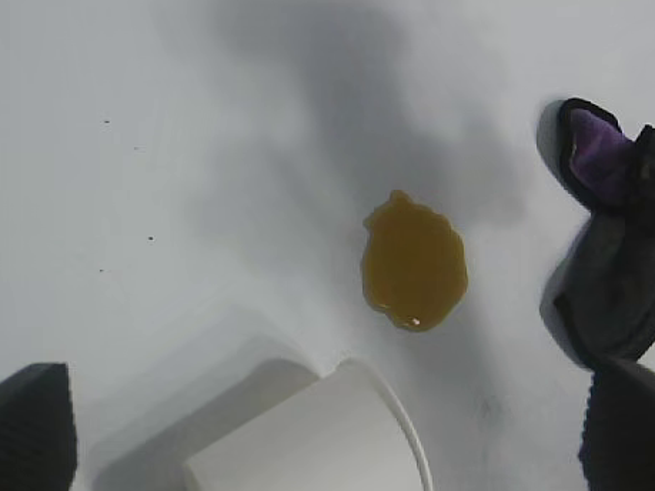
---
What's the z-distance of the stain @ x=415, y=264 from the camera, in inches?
14.5 in.
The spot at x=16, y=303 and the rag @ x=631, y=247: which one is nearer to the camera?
The spot at x=16, y=303.
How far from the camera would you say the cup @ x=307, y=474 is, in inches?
10.8 in.
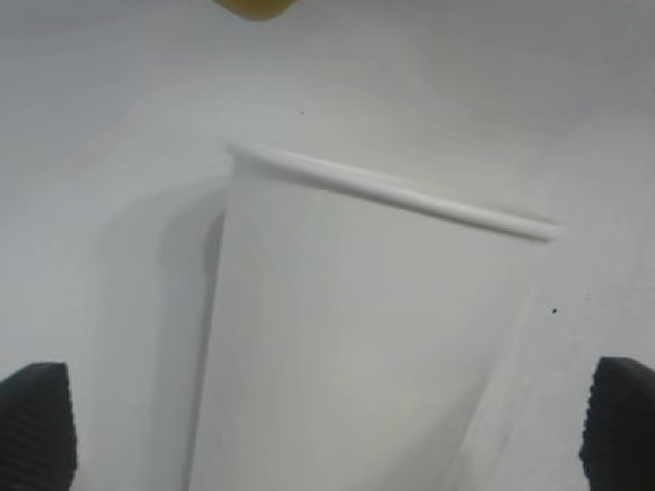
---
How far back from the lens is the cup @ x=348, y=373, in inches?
4.9 in.
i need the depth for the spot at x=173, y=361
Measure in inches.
7.3 in.
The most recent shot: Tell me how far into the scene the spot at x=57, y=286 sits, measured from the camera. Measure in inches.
7.3 in.
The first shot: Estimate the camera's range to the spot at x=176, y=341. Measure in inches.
12.0 in.
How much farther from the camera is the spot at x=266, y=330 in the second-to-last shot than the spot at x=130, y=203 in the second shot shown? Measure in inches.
5.5 in.
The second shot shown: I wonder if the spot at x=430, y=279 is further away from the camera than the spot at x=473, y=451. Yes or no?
No.
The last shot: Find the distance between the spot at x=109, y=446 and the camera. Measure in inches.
7.3 in.
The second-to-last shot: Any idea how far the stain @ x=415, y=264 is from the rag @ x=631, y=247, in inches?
5.5 in.
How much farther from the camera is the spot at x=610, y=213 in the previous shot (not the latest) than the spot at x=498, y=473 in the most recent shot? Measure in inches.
9.6 in.
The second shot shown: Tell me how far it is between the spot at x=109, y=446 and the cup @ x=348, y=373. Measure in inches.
3.5 in.
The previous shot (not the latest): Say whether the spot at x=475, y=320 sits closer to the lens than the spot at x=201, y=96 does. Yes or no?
No.
